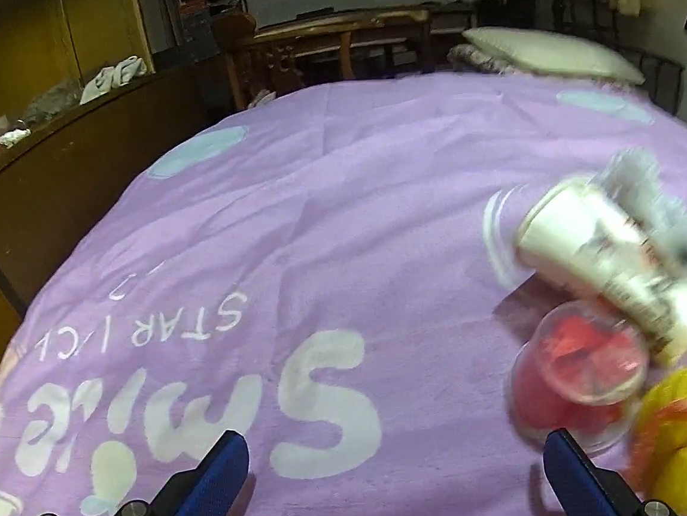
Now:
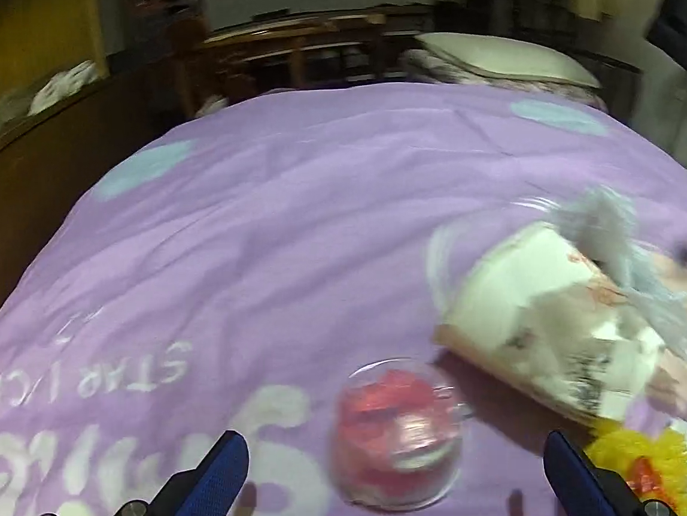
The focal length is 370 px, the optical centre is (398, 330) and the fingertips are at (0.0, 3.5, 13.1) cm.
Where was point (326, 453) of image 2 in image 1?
[380, 391]
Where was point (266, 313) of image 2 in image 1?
[324, 267]
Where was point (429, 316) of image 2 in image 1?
[485, 268]
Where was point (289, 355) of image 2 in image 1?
[346, 304]
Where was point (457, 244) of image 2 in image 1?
[509, 209]
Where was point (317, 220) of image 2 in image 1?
[374, 190]
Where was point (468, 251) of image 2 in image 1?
[519, 214]
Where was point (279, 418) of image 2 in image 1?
[334, 361]
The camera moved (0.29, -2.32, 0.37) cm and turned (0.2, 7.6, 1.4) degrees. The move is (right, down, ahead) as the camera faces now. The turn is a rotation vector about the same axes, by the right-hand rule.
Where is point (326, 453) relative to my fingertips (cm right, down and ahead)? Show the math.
Same point in image 1: (380, 391)
Lens distortion: too large to triangulate
Depth by eye ≈ 13.7 cm
Right of the camera ≈ -2.8 cm
Down from the camera ≈ 4.8 cm
Offset = (right, down, depth) - fingertips = (-2.8, 4.8, 13.7) - (0.0, 3.5, 13.1) = (-2.8, 1.3, 0.6) cm
Between the fingers? maybe
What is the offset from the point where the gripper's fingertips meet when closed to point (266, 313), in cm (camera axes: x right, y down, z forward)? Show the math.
Same point in image 1: (324, 267)
Lens distortion: small
Without the rotation = (324, 267) rotated by (-0.2, -7.6, -1.4) degrees = (270, 269)
Shift in y = 269 - 313 = -44 px
Pixels from centre = 269 - 330 = -61 px
Depth = (focal length × move down - pixels from centre × move ahead) / shift = (370 × (-2.32) - (-61) × 0.37) / (-44) = (-858.4 - (-22.57)) / (-44) = -835.83 / (-44) = 19.0 cm
Right of the camera ≈ -7.1 cm
Down from the camera ≈ -0.9 cm
Offset = (right, down, depth) - fingertips = (-7.1, -0.9, 19.0) - (0.0, 3.5, 13.1) = (-7.1, -4.4, 5.9) cm
Between the fingers? no
